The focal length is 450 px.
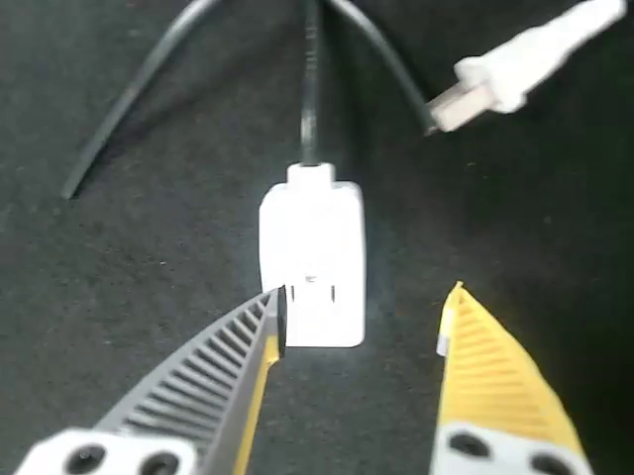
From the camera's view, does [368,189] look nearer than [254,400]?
No

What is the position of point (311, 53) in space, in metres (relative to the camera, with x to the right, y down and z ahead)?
(0.002, -0.053, 0.135)

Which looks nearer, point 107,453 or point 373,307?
point 107,453

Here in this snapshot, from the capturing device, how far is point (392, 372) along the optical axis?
158mm

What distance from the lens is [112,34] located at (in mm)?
140

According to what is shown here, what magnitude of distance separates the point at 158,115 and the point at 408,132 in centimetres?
7.9

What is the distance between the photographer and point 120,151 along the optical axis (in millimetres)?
149

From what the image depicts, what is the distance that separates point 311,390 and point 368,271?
0.050 m

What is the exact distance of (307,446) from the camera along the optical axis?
169mm

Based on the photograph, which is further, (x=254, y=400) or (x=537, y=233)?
(x=537, y=233)

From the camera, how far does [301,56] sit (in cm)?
13.5

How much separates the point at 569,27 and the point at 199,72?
0.103 m

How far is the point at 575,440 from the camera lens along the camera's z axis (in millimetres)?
75

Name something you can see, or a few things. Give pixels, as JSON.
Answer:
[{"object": "white socket block", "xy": [312, 248]}]

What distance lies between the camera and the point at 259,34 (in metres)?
0.135

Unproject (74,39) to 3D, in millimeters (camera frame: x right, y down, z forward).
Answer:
(-72, -60, 141)

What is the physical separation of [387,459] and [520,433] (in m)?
0.103

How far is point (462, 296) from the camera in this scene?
11.9cm
